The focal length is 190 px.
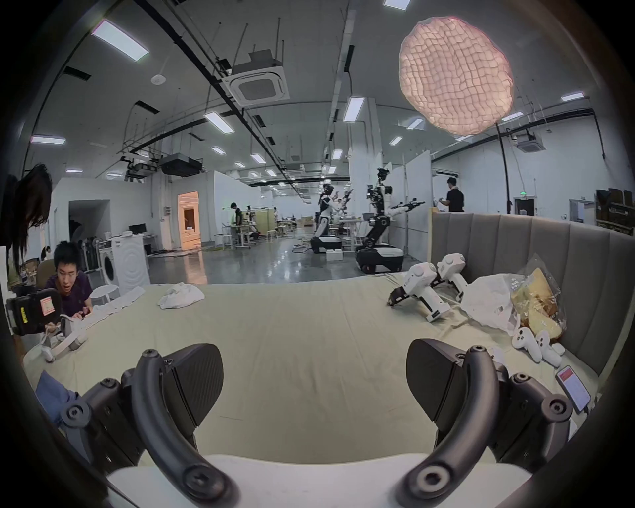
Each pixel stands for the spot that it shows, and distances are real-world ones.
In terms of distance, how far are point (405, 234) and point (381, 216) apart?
1108 millimetres

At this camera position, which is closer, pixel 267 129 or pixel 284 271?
pixel 284 271

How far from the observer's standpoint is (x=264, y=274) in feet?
9.803

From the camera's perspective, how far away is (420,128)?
217.64 inches

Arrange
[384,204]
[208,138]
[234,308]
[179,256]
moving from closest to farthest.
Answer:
1. [234,308]
2. [384,204]
3. [179,256]
4. [208,138]

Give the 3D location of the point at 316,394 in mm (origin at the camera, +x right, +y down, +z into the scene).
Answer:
(-2, 284, 315)

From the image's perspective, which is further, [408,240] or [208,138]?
[208,138]

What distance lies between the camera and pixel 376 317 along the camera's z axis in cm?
60.9

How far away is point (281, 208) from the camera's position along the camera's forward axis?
702.9 cm

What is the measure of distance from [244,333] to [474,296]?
0.791 m

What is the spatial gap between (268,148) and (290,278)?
647.1 centimetres

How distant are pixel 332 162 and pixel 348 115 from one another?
10.259 ft

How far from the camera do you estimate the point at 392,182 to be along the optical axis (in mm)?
3751

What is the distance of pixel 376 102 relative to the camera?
486.3cm

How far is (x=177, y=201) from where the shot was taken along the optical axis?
233.86 inches

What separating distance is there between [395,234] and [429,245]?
3.068 metres

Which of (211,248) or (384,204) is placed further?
(211,248)

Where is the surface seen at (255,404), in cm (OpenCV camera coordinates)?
(-12.4, 29.6, 28.1)

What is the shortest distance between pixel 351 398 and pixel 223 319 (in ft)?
1.734

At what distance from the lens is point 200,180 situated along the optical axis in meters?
5.973

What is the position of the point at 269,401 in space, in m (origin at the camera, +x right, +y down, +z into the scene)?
(-0.098, 0.294, 0.295)

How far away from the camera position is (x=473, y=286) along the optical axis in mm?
525

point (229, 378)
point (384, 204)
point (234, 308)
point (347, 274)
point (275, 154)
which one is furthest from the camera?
point (275, 154)
